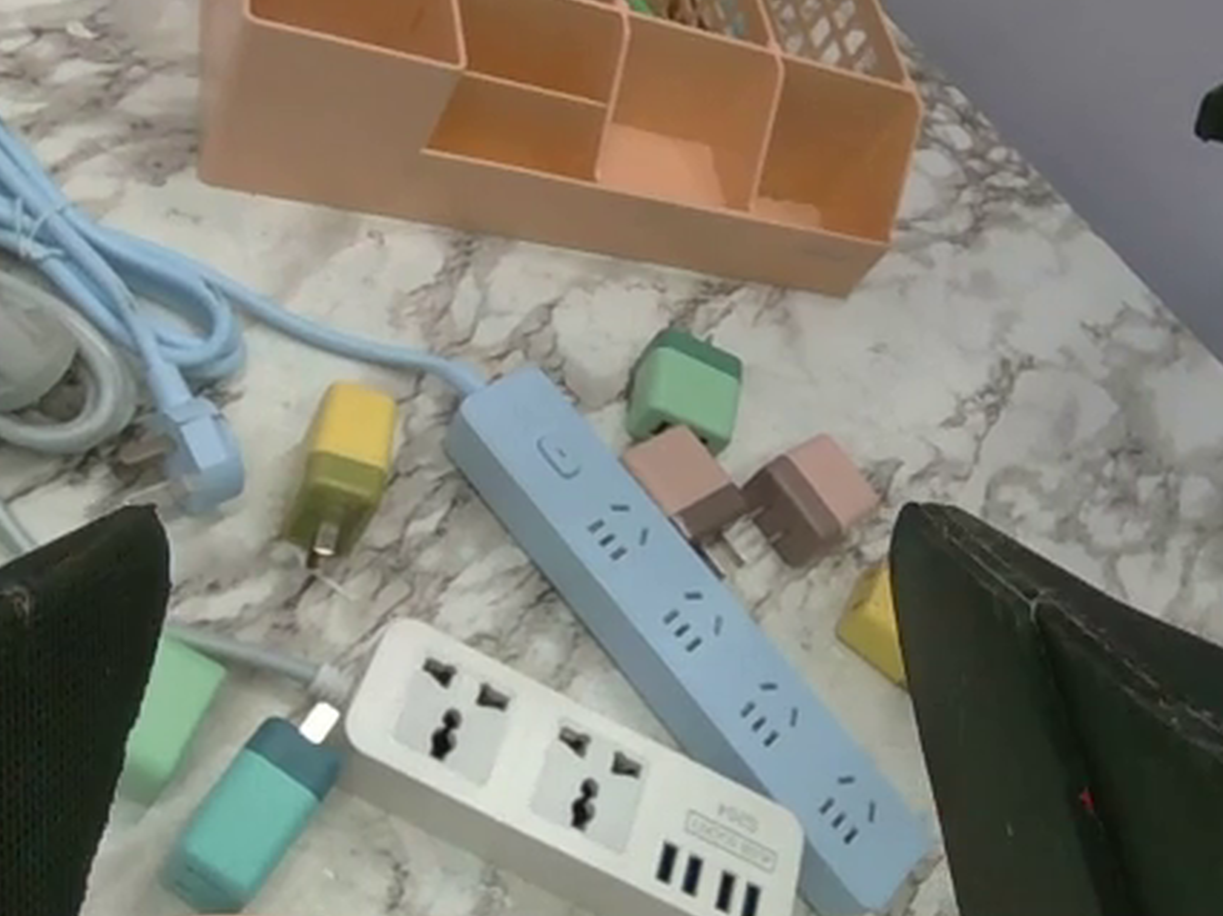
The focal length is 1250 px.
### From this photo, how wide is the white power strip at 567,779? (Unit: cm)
5.4

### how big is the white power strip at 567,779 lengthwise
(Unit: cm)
16.1

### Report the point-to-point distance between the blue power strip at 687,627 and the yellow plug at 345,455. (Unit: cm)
13.8

